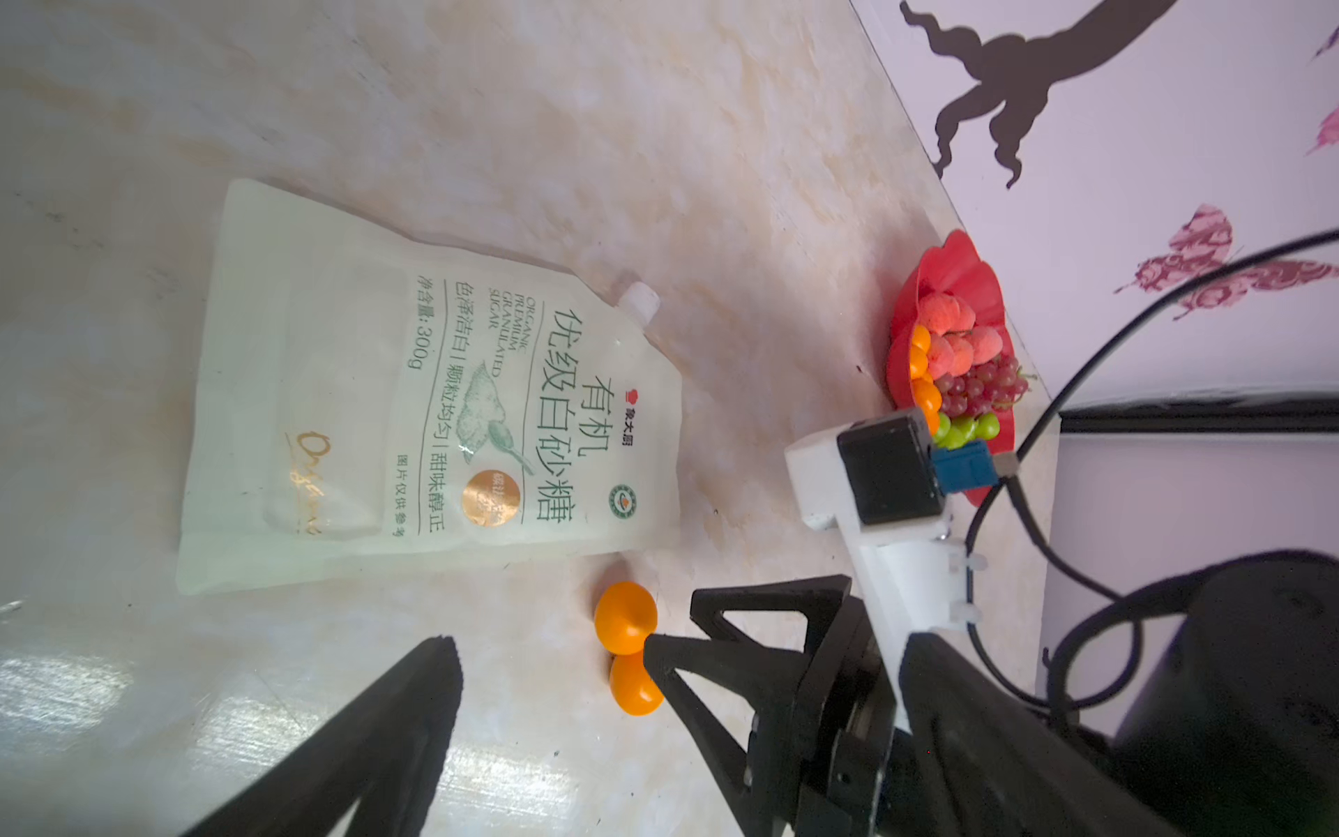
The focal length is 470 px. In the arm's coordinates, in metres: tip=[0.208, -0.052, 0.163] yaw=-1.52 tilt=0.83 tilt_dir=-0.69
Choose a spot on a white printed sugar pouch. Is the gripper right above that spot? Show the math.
White printed sugar pouch: pixel (439, 411)
Spot straight below the gripper: (477, 548)
Error right in the image ≈ -0.020 m
Error up in the image ≈ 0.057 m
Image right, in the arm's axes = (cos(yaw), sin(yaw)) = (cos(-1.52), sin(-1.52)) = (0.051, -0.999)
Image up, in the arm's axes = (-sin(yaw), cos(yaw)) = (0.999, 0.051)
Move = error right × image right + error up × image up = -0.020 × (0.051, -0.999) + 0.057 × (0.999, 0.051) = (0.056, 0.023) m
Goal = tip + move = (0.208, -0.052) + (0.056, 0.023) = (0.264, -0.029) m
Distance to move = √(0.056² + 0.023²) = 0.061 m
Lined up (within 0.02 m)? 0.061 ≥ 0.02, so no
